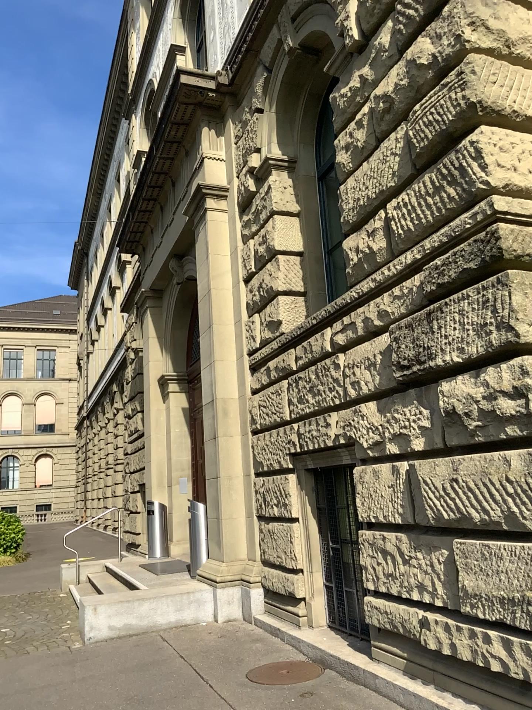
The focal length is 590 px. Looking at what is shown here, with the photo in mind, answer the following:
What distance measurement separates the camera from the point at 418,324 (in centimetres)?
416

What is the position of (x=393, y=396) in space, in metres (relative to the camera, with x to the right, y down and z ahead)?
(0.98, 0.37, 4.51)

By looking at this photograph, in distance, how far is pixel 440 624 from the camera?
385 cm

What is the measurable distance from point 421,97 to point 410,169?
19.8 inches

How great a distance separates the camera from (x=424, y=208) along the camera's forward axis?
169 inches

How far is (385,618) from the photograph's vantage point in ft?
14.6

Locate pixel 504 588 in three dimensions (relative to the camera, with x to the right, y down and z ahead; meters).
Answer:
(1.33, 1.33, 3.29)

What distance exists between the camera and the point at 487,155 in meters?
3.77

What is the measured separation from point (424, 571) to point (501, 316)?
1808mm

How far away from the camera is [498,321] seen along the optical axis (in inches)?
137

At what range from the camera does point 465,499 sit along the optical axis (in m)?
3.63

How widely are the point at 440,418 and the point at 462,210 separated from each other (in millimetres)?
1392

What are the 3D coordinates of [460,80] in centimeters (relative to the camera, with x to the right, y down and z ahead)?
(131, -179, 398)

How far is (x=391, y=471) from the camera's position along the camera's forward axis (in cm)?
447

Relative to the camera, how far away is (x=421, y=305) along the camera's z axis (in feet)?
13.7
